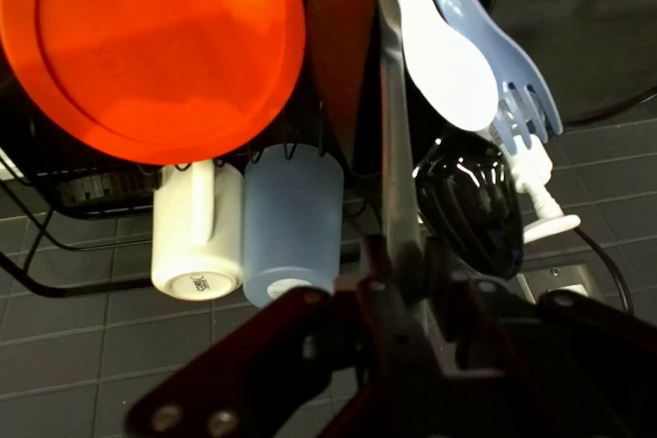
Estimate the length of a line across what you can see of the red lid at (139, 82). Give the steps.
Physical size: about 14.9 cm
Edges: (20, 82), (296, 82)
Size in pixels = 296 - 20 = 276 px
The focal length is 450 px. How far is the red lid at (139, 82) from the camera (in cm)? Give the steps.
Distance = focal length * physical size / size in pixels = 450 * 14.9 / 276 = 24.3 cm
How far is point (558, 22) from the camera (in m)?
0.376
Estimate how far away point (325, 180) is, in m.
0.362
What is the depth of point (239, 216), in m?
0.358
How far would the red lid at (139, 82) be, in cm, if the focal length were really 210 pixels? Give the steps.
Distance = focal length * physical size / size in pixels = 210 * 14.9 / 276 = 11.3 cm
